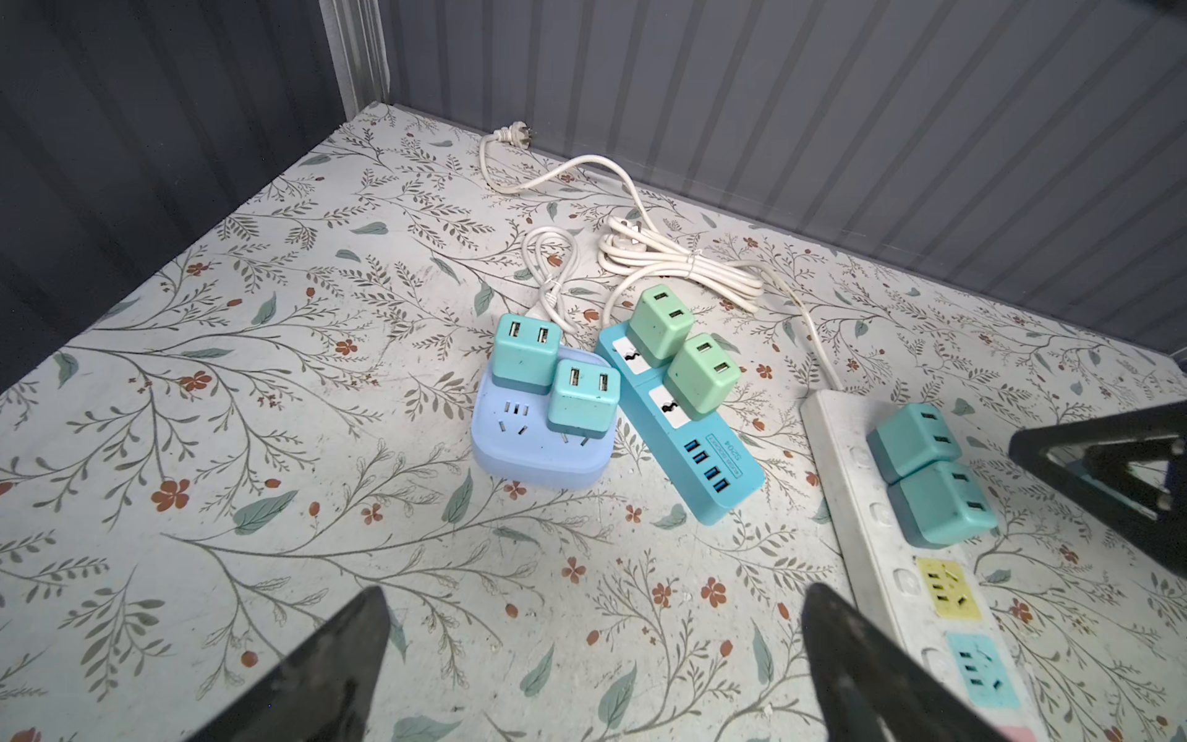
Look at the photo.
Once the picture is rotated 180 degrees, which would have the smaller top-origin y pixel value, the green plug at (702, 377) or the white power strip at (958, 647)?
1: the green plug
2: the white power strip
2

To close the gap between the white power strip at (958, 647) and the green plug by moving only the green plug, which way should the arm slide it in the image, right or left?
1: left
2: right
2

If the white power strip at (958, 647) were pulled directly toward the green plug, would it move to the right or left in the image?
1: left
2: right
1

